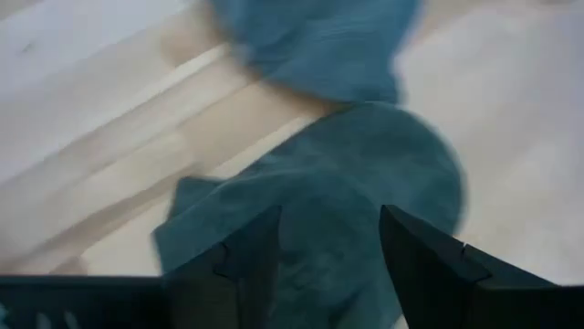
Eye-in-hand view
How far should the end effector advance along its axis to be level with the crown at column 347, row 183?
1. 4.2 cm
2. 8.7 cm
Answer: 2
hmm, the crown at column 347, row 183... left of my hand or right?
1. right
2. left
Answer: 1
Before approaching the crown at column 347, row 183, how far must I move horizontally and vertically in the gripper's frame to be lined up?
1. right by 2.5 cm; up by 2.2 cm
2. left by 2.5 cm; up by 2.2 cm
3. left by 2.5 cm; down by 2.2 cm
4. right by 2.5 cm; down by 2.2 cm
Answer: 4
